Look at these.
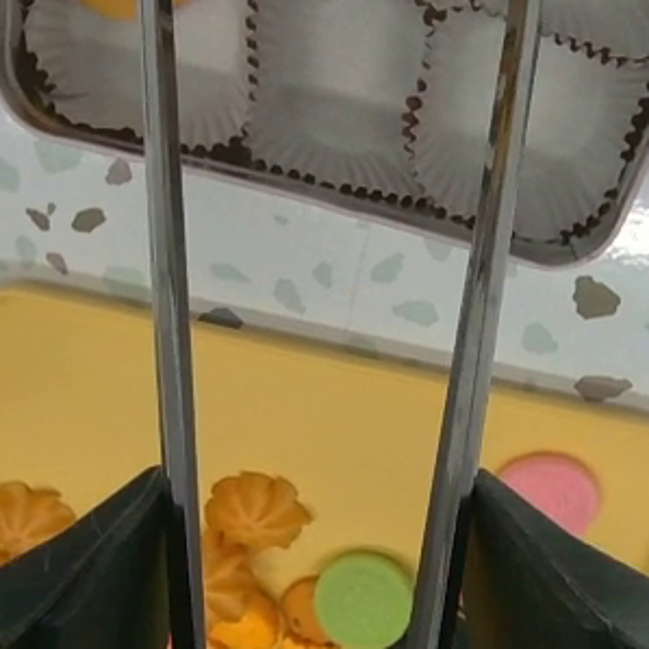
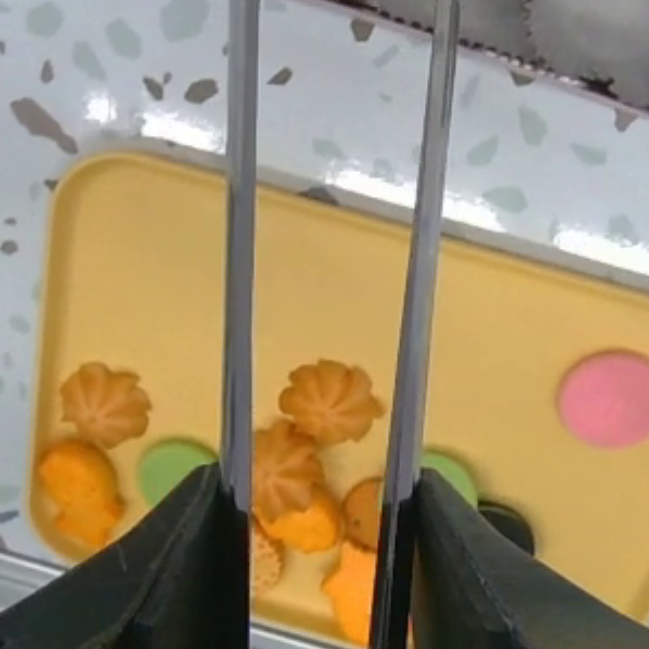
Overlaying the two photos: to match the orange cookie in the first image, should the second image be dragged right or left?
right
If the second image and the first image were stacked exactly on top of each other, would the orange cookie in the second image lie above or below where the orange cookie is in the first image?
above
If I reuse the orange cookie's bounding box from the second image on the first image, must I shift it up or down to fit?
down
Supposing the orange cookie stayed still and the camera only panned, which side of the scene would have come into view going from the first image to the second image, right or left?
right
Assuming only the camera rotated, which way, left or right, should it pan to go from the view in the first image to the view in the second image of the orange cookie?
right
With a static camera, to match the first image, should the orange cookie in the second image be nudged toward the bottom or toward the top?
toward the bottom
